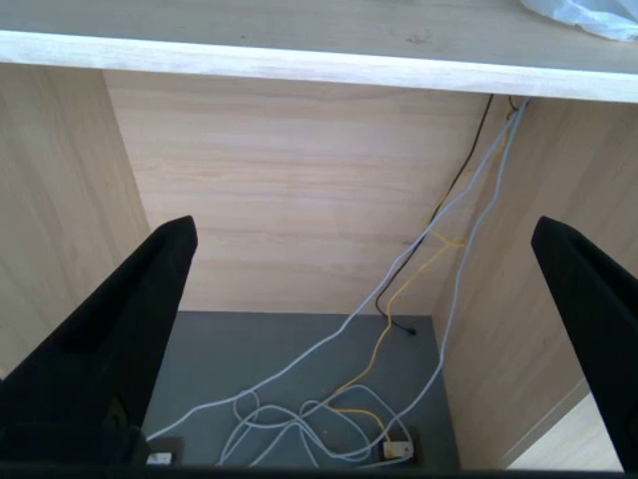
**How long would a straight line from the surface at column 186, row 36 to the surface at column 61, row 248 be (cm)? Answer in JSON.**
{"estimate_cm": 57.0}

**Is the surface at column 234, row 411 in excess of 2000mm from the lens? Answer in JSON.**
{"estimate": false}

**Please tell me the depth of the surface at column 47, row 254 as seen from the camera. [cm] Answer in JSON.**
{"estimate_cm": 66.2}

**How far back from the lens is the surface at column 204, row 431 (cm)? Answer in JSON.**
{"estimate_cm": 108.5}

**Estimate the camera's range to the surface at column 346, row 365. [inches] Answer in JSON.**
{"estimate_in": 47.2}

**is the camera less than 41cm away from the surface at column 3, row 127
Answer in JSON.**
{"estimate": false}

